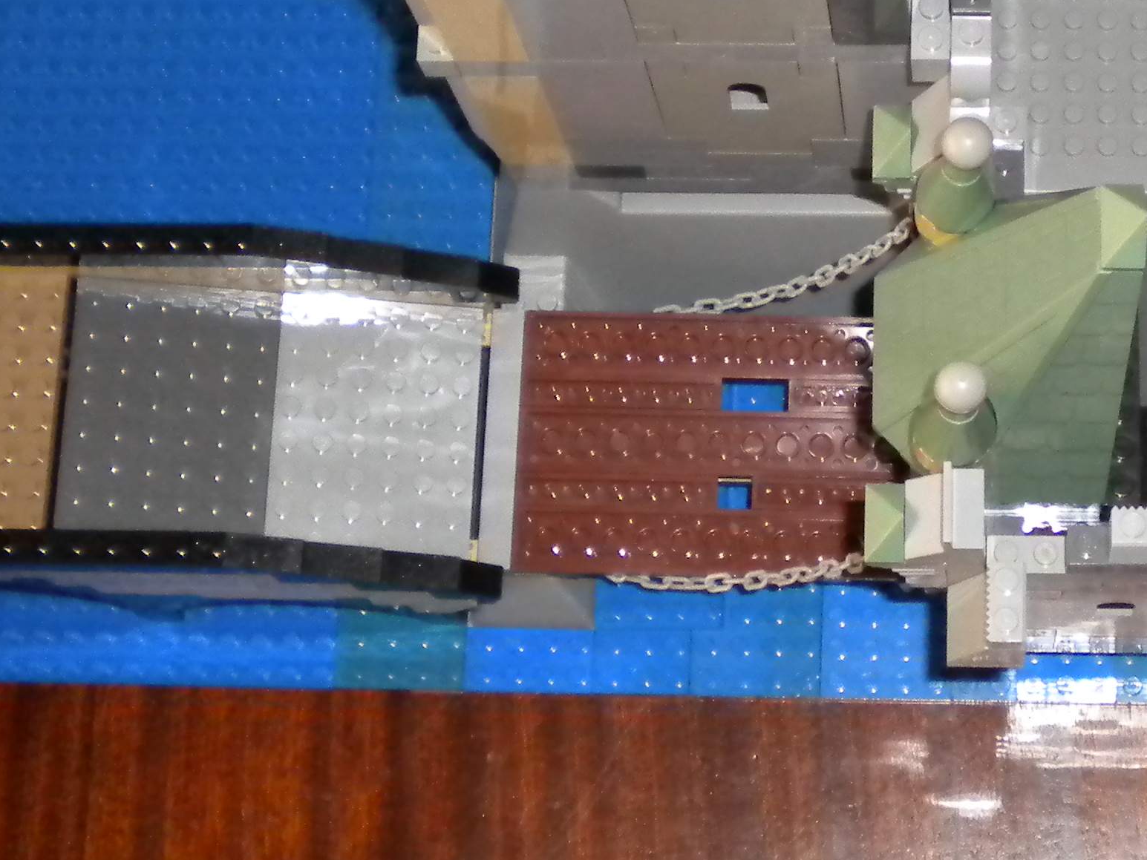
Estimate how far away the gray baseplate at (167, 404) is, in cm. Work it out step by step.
Endpoints: (162, 281), (162, 529)
Actual size ~ 5.9 cm
Apparent size = 529 - 281 = 248 px
Focal length ~ 2740 px
Distance = focal length * actual size / apparent size = 2740 * 5.9 / 248 = 65.2 cm
